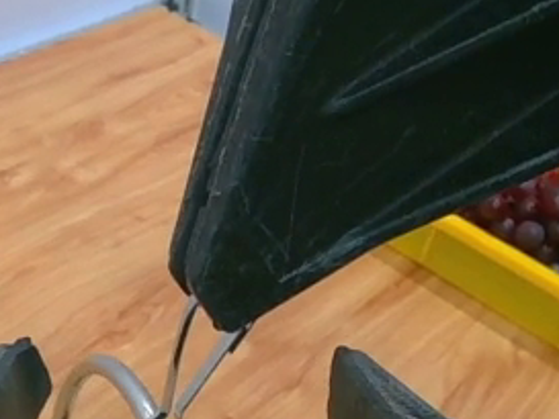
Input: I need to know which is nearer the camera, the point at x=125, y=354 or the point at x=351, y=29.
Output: The point at x=351, y=29
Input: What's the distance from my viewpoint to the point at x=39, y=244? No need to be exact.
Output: About 665 mm
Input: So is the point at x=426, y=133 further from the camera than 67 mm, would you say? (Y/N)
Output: Y
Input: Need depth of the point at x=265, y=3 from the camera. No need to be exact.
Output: About 128 mm
